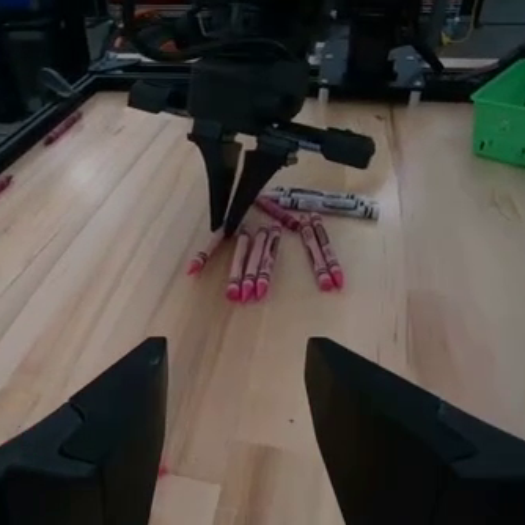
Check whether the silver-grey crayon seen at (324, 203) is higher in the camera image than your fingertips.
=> Yes.
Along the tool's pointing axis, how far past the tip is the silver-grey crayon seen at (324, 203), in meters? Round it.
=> Counting only the direction the gripper points, the silver-grey crayon seen at (324, 203) is ahead of the jaw tips by 0.32 meters.
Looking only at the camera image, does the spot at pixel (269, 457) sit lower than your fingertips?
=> Yes.
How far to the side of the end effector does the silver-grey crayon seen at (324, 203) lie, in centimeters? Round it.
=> The lateral move that lines the hand up with the silver-grey crayon seen at (324, 203) is 9 centimeters to the right.
